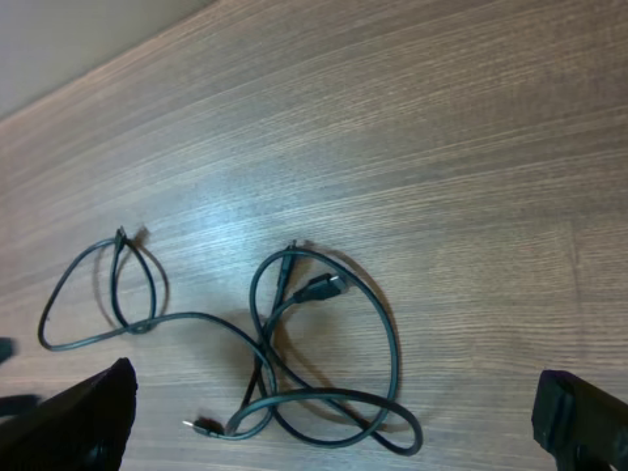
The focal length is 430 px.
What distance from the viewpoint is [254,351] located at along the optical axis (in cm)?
40.4

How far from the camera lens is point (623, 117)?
0.265 meters

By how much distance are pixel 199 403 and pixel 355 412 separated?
0.173 m

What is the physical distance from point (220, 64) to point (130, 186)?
17.6 cm

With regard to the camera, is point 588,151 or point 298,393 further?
point 298,393

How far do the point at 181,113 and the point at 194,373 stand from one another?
27.4 centimetres

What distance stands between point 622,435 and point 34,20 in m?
0.572

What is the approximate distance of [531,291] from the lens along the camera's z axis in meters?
0.288

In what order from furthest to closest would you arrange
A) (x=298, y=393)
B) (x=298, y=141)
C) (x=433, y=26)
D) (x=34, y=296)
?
(x=34, y=296), (x=298, y=141), (x=298, y=393), (x=433, y=26)

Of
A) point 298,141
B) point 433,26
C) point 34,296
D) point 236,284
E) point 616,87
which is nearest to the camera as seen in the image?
point 616,87

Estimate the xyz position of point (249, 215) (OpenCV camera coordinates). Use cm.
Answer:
(-6.1, -2.0, 41.3)

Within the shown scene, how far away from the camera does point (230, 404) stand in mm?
415

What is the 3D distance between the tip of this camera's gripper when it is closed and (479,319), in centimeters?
24.2

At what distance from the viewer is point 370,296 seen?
346 millimetres

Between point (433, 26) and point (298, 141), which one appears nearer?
point (433, 26)

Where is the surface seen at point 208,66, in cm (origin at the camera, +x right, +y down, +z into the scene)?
(-10.8, -17.6, 44.6)

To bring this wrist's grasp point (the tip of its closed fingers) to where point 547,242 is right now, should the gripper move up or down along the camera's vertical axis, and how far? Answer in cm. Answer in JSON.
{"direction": "up", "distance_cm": 3.0}

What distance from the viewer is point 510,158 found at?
29.8 cm

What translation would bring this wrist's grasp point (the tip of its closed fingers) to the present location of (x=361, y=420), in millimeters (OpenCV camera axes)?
(34, 118, 252)

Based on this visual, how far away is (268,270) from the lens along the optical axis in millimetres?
400

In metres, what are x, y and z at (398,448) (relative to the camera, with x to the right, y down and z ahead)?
(0.067, 0.168, 0.331)

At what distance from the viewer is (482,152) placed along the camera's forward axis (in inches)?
12.14

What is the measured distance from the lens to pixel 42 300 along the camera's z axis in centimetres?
57.5

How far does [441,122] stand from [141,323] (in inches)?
14.72

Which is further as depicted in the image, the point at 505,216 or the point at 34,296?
the point at 34,296

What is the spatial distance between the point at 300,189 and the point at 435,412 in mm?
217

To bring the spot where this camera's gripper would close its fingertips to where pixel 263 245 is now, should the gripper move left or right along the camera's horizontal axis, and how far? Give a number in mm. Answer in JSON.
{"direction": "left", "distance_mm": 52}
